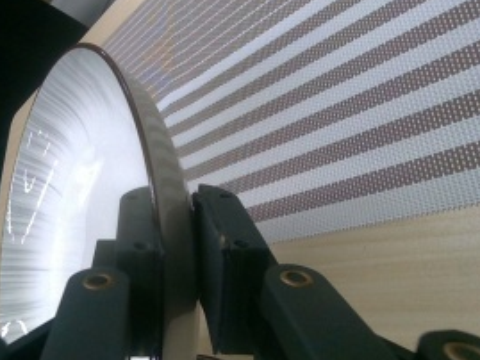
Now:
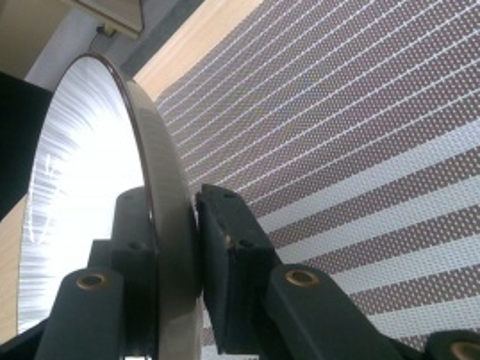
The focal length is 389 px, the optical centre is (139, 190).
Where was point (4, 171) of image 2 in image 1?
[20, 93]
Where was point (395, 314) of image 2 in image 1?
[316, 100]
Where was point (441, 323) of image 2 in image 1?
[344, 97]
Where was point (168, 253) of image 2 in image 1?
on the gripper
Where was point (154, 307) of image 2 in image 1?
on the gripper
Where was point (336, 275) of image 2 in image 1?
[281, 83]
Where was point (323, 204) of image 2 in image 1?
[282, 32]
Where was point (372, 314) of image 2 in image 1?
[300, 104]
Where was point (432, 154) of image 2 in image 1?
out of view
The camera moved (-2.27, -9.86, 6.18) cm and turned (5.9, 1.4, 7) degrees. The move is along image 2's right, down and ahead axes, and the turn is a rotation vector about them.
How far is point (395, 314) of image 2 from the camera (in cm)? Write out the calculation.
Match in image 1: (316, 100)
Lens distortion: small
Without the rotation = (316, 100) rotated by (-5.9, -1.4, -7) degrees = (292, 122)
Parallax in y = 122 - 314 = -192 px
Pixels from centre = 122 - 190 = -68 px
Depth = (focal length * move down - pixels from centre * move ahead) / parallax = (389 * (-9.86) - (-68) * 6.18) / (-192) = (-3835.54 - (-420.24)) / (-192) = -3415.3 / (-192) = 17.8 cm
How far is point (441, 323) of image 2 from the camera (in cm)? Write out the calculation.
Match in image 1: (344, 97)
Lens distortion: small
Without the rotation = (344, 97) rotated by (-5.9, -1.4, -7) degrees = (318, 117)
Parallax in y = 117 - 323 = -206 px
Pixels from centre = 117 - 190 = -73 px
Depth = (focal length * move down - pixels from centre * move ahead) / parallax = (389 * (-9.86) - (-73) * 6.18) / (-206) = (-3835.54 - (-451.14)) / (-206) = -3384.4 / (-206) = 16.4 cm
